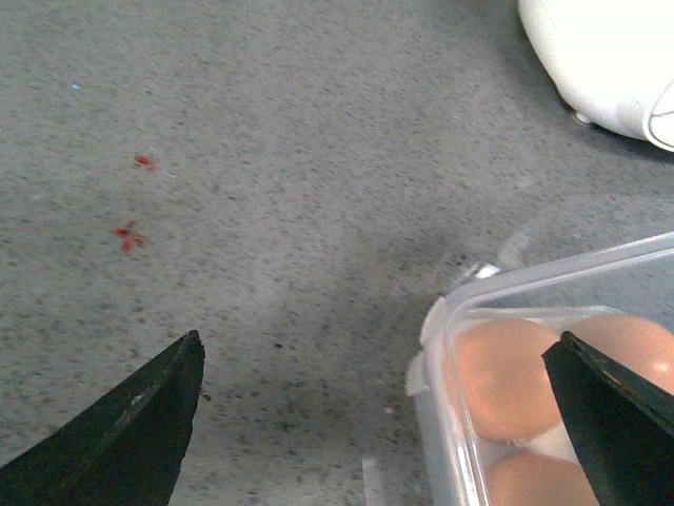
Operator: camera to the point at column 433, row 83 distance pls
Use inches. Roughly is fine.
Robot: ~12 in
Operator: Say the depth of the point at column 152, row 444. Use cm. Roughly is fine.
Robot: ~8 cm
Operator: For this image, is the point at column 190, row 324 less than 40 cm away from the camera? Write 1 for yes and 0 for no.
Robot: 1
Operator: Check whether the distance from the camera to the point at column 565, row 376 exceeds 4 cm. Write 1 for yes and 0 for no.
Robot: 1
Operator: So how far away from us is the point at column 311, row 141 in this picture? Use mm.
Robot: ~251 mm
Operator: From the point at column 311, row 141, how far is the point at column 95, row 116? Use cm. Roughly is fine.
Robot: ~12 cm
